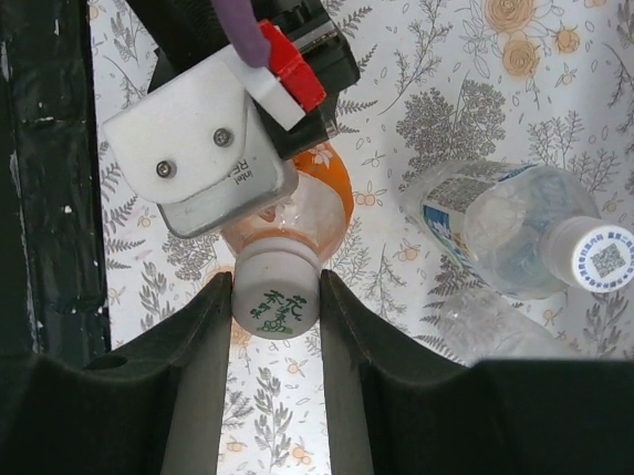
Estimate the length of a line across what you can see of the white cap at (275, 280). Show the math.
Physical size ≈ 3.3 cm
Endpoints: (274, 339), (277, 237)
Size in pixels = √((277 - 274)² + (339 - 237)²) = 102 px
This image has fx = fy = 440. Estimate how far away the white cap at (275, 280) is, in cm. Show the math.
Depth = focal length · physical size / size in pixels = 440 · 3.3 / 102 = 14.2 cm
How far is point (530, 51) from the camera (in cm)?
34.8
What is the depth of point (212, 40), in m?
0.172
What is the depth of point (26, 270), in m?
0.385
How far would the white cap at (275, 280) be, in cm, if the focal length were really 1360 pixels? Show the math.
Depth = focal length · physical size / size in pixels = 1360 · 3.3 / 102 = 44.0 cm
